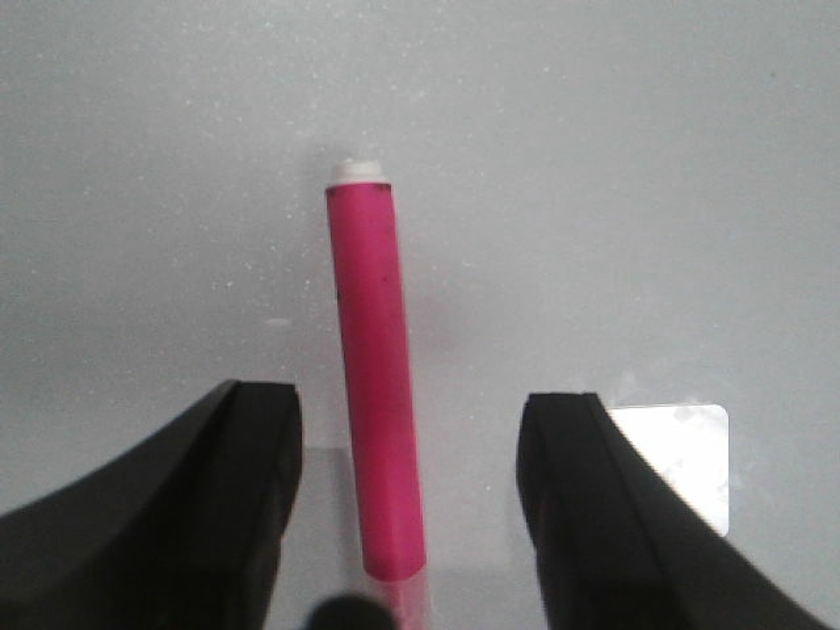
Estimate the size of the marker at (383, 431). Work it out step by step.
True span ≈ 9.9 cm
Edges: (356, 162), (398, 581)
Apparent span = √((398 - 356)² + (581 - 162)²) = 421 px
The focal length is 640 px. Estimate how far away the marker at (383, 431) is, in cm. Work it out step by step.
Depth = focal length × true span / apparent span = 640 × 9.9 / 421 = 15.0 cm
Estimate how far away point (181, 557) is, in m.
0.073
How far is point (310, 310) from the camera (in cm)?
16.4
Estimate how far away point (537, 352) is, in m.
0.168
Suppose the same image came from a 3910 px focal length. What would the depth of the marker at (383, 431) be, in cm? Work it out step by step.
Depth = focal length × true span / apparent span = 3910 × 9.9 / 421 = 91.9 cm
